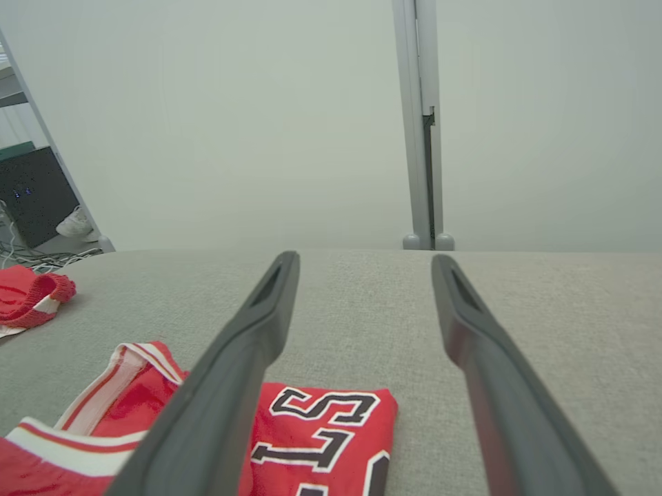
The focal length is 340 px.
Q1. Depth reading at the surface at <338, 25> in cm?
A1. about 56.5 cm

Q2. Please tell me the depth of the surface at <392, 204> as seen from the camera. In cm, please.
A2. about 69.1 cm

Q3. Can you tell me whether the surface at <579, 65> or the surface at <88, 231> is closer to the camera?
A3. the surface at <579, 65>

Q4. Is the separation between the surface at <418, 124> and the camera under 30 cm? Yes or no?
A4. no

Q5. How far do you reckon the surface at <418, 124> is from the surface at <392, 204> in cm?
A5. about 16.7 cm

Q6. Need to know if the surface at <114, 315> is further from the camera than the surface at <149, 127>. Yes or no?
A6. no

